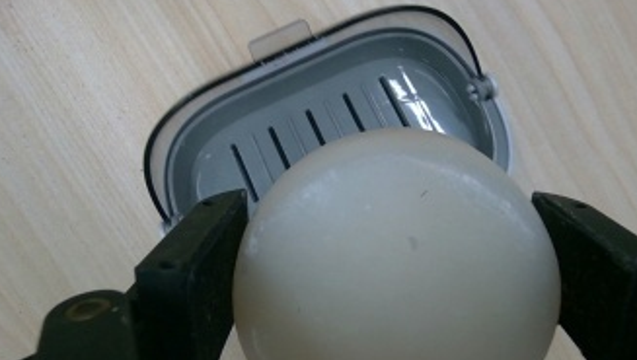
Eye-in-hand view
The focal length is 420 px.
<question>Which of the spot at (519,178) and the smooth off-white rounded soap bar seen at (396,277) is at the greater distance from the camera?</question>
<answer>The spot at (519,178), by depth.</answer>
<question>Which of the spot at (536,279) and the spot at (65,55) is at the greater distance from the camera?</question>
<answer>The spot at (65,55), by depth.</answer>
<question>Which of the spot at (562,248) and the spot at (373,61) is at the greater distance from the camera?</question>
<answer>The spot at (373,61), by depth.</answer>
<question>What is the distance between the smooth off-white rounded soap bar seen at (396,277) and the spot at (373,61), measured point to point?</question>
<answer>Estimated: 5.5 inches.</answer>
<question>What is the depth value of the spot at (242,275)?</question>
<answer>Estimated at 3.3 inches.</answer>
